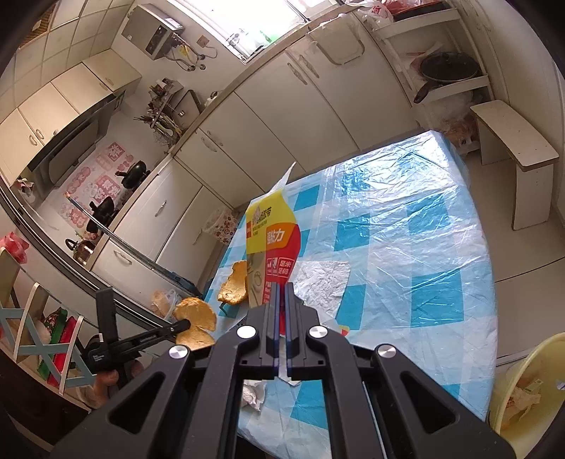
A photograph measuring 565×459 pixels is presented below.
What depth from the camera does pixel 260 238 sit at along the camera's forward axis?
0.146 m

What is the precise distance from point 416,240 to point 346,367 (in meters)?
0.209

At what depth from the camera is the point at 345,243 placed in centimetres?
29.1

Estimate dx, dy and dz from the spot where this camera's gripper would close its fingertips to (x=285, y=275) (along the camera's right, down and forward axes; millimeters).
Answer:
(0, -14, -1)

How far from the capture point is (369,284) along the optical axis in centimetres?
22.9

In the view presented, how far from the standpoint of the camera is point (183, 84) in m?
1.373

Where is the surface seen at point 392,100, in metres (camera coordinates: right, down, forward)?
(0.505, -0.629, 0.762)

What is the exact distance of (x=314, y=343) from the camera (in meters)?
0.075

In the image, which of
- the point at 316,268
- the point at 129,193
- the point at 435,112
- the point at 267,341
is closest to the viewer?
the point at 267,341

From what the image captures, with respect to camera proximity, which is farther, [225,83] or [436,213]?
[225,83]

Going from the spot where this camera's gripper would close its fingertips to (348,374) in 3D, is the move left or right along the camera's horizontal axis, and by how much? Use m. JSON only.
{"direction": "right", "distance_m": 0.019}

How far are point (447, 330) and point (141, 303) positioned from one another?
134.2cm

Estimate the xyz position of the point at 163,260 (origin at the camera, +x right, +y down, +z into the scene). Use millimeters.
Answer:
(-742, 148, 1201)

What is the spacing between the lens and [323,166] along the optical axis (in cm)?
120.1

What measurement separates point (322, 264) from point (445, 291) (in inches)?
6.70

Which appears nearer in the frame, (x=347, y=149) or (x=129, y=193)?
(x=347, y=149)

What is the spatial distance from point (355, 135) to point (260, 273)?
1071 millimetres

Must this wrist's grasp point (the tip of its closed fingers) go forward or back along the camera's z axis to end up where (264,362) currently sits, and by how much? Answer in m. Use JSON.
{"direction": "back", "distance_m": 0.060}

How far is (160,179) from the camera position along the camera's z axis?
4.218ft

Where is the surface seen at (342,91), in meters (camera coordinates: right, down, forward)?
(0.276, -0.667, 0.812)

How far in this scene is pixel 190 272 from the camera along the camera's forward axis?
52.47 inches

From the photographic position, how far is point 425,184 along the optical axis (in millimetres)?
247

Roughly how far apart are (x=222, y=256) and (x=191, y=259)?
0.230 meters

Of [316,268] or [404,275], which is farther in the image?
[316,268]

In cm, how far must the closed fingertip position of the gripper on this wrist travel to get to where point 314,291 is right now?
15.5

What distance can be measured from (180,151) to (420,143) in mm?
1499

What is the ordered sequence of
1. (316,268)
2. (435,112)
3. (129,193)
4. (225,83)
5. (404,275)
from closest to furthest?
(404,275), (316,268), (435,112), (225,83), (129,193)
